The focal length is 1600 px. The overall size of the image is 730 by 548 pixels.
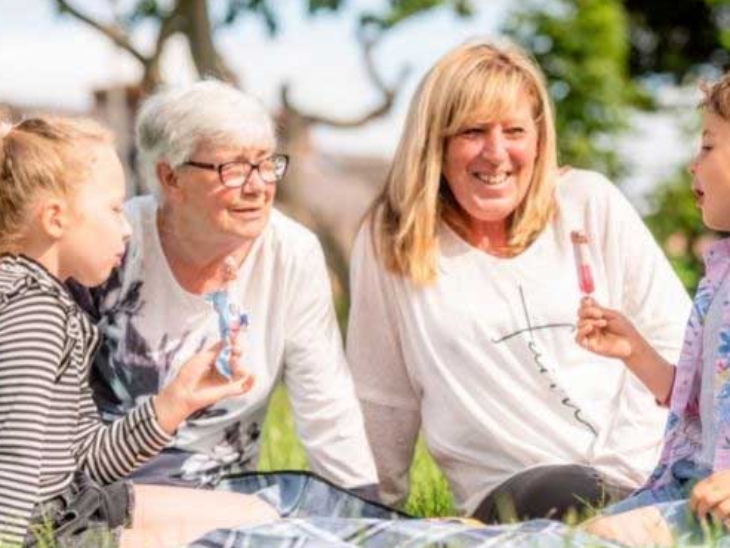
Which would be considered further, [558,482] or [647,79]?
[647,79]

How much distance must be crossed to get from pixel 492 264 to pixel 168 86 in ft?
3.59

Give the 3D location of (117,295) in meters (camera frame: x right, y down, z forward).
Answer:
(-0.72, 0.06, 4.67)

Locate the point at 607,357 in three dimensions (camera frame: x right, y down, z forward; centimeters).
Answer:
(70, 24, 460)

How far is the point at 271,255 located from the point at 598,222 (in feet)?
3.23

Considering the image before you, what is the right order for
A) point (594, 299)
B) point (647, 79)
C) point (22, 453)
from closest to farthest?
point (22, 453) < point (594, 299) < point (647, 79)

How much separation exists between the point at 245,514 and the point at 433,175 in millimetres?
1144

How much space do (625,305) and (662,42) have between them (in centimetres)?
1839

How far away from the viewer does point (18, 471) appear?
3.63m

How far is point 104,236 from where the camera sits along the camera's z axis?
13.1 feet

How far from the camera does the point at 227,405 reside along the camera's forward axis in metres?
4.71

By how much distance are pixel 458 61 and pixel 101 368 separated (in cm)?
137

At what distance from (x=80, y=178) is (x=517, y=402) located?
1468 mm

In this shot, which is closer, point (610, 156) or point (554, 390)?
point (554, 390)

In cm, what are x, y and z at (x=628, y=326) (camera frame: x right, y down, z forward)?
(69, 14, 422)

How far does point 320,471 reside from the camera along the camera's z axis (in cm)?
473

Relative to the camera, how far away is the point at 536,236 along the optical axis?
482cm

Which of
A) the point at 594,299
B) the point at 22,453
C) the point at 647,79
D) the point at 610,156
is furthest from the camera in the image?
the point at 647,79

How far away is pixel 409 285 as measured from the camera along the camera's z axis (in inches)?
187

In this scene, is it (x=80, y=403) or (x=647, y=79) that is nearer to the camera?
(x=80, y=403)

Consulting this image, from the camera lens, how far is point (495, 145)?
183 inches

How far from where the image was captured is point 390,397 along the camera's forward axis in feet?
16.2

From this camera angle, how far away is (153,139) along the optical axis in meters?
4.58
